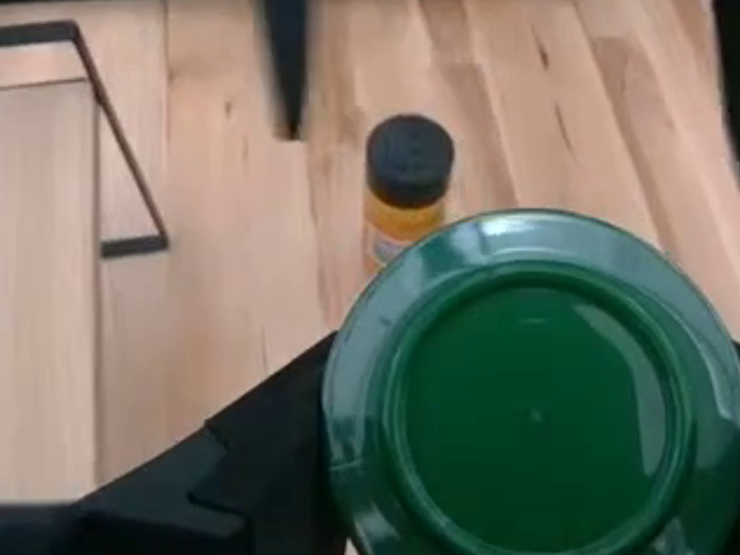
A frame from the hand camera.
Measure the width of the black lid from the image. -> 4 cm
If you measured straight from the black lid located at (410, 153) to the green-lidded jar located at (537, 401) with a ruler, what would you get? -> 31 cm
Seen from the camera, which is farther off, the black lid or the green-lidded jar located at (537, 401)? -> the black lid
